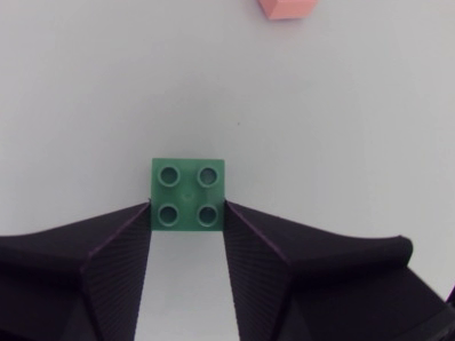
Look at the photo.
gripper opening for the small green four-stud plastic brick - 30 millimetres
